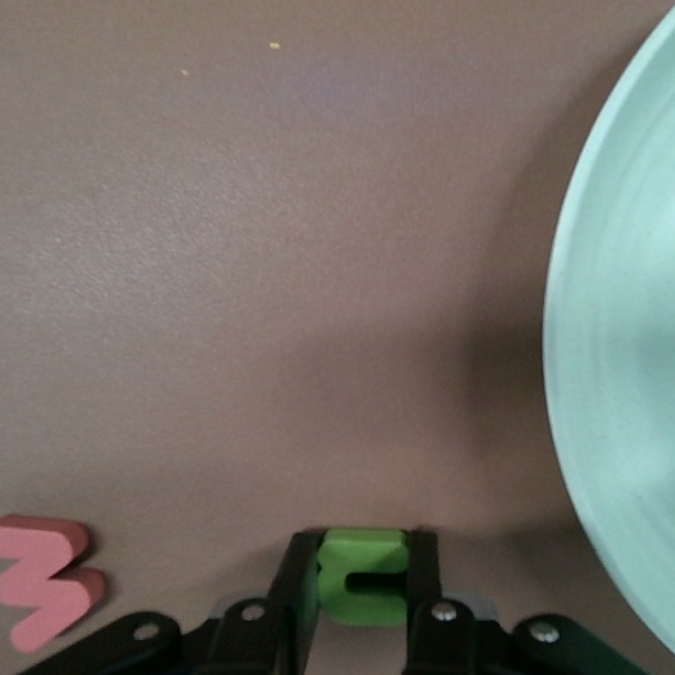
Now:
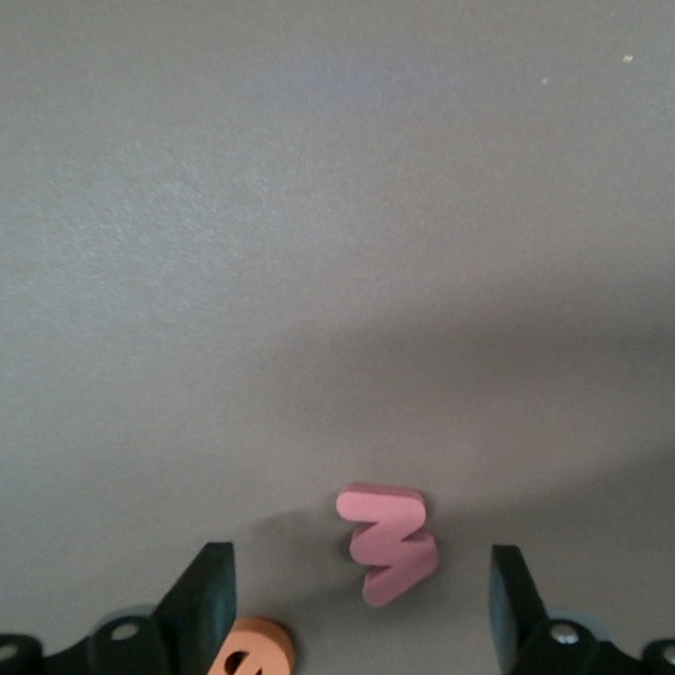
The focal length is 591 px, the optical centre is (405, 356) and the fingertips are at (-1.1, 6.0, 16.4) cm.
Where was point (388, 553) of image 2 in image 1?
[35, 593]
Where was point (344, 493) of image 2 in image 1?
out of view
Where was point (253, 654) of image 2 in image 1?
out of view
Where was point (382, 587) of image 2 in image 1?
[31, 631]
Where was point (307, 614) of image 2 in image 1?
out of view
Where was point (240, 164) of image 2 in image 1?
out of view
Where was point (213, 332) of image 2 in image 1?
out of view
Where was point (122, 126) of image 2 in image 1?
out of view
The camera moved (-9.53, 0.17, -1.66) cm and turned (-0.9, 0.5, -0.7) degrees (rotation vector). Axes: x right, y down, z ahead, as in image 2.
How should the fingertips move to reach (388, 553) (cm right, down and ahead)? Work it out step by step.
Match in image 1: (35, 593)
Lens distortion: small
Without the rotation = (35, 593) rotated by (0.9, -0.5, 0.7) degrees = (27, 579)
Parallax in x = 27 - 388 = -361 px
Pixels from centre = 27 - 405 = -378 px
Depth = (focal length × move right - pixels from centre × move ahead) / parallax = (591 × (-9.53) - (-378) × (-1.66)) / (-361) = (-5632.23 - 627.48) / (-361) = -6259.71 / (-361) = 17.3 cm
Right of the camera = (x - centre x) × depth / focal length = (388 - 405) × 17.3 / 591 = -0.5 cm
Down from the camera = (y - centre y) × depth / focal length = (553 - 356) × 17.3 / 591 = 5.8 cm
Offset = (right, down, depth) - fingertips = (-0.5, 5.8, 17.3) - (-1.1, 6.0, 16.4) = (0.6, -0.2, 0.9) cm
Between the fingers? maybe
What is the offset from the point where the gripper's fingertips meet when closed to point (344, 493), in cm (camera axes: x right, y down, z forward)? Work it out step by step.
Match in image 1: out of view, so can't triangulate
Estimated depth ≈ 17.0 cm
Right of the camera = (x - centre x) × depth / focal length = (344 - 405) × 17.0 / 591 = -1.8 cm
Down from the camera = (y - centre y) × depth / focal length = (493 - 356) × 17.0 / 591 = 3.9 cm
Offset = (right, down, depth) - fingertips = (-1.8, 3.9, 17.0) - (-1.1, 6.0, 16.4) = (-0.7, -2.1, 0.6) cm
Between the fingers? no
